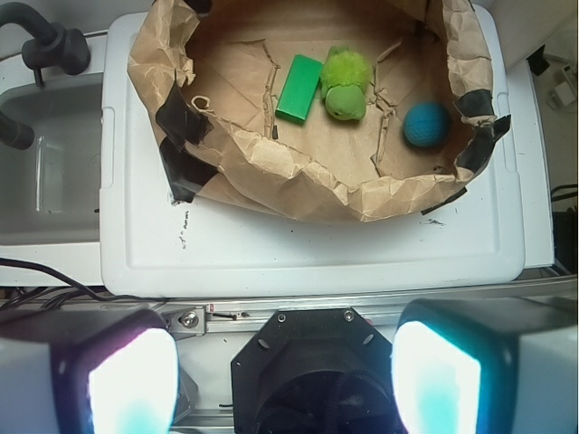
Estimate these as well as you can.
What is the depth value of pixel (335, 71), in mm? approximately 262 millimetres
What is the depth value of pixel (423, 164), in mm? approximately 285 millimetres
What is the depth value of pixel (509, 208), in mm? approximately 282 millimetres
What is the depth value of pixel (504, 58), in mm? approximately 289 millimetres
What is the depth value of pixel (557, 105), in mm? approximately 290 millimetres
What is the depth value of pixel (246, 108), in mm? approximately 293 millimetres
